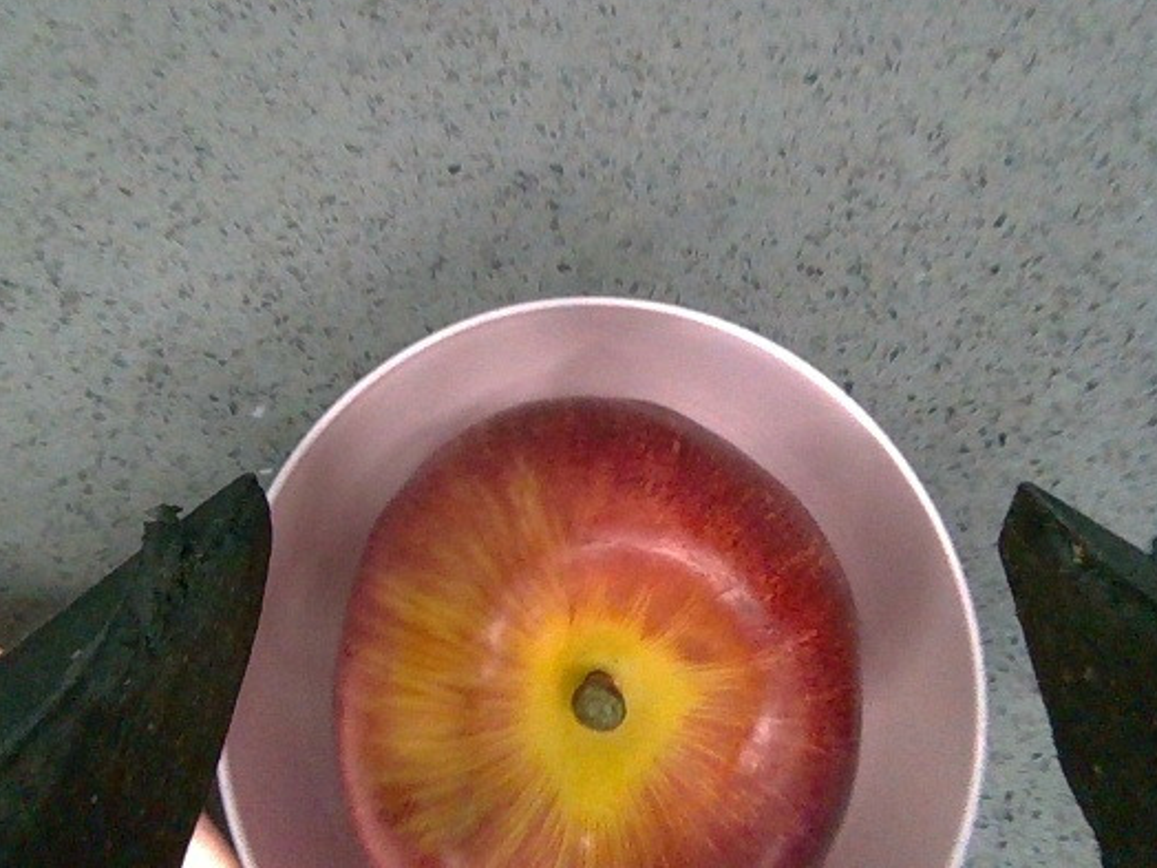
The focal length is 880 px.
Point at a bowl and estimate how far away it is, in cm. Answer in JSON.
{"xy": [572, 347], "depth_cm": 15.9}
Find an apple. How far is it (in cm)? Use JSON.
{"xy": [597, 670], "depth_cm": 10.6}
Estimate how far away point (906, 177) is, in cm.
21.7
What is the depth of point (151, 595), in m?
0.08
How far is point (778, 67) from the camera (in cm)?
22.6
